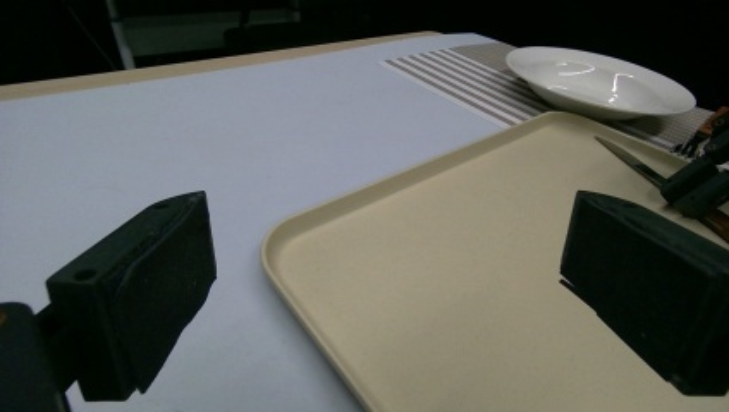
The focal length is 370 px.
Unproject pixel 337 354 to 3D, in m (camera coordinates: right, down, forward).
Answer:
(-0.013, 0.072, 0.182)

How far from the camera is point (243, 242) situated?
0.236 m

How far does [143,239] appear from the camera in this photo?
2.62 inches

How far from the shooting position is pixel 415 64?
1.726ft

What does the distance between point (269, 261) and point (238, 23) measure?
1715 mm

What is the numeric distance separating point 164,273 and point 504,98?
1.534 feet

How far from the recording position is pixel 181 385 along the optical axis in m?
0.166

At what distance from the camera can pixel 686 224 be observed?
289mm

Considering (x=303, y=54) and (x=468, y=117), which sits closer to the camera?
(x=468, y=117)

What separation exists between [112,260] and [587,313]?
0.236 m

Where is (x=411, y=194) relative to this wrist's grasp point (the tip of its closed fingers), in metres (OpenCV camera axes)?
(0.026, -0.011, 0.173)

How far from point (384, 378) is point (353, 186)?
0.154 metres

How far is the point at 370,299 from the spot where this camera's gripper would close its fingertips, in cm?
10.9

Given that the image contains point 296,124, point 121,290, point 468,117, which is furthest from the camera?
point 468,117

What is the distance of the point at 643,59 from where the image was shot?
0.600 meters

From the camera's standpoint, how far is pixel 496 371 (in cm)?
18.2

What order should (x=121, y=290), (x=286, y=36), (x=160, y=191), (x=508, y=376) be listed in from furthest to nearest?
(x=286, y=36) → (x=160, y=191) → (x=508, y=376) → (x=121, y=290)

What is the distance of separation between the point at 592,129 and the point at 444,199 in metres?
0.221

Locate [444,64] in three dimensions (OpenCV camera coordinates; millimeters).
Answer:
(115, -205, 538)

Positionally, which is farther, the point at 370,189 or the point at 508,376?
the point at 370,189

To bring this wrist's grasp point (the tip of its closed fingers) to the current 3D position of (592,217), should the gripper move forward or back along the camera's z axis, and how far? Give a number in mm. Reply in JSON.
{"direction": "back", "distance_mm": 27}

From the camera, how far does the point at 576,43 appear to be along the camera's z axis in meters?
0.683

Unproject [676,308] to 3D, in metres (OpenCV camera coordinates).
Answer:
(0.055, 0.018, 0.066)

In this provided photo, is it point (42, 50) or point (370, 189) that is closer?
point (370, 189)

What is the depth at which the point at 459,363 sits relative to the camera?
184mm

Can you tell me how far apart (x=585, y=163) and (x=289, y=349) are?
12.37 inches

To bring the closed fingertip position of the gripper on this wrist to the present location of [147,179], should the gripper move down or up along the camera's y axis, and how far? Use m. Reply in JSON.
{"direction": "up", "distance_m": 0.022}
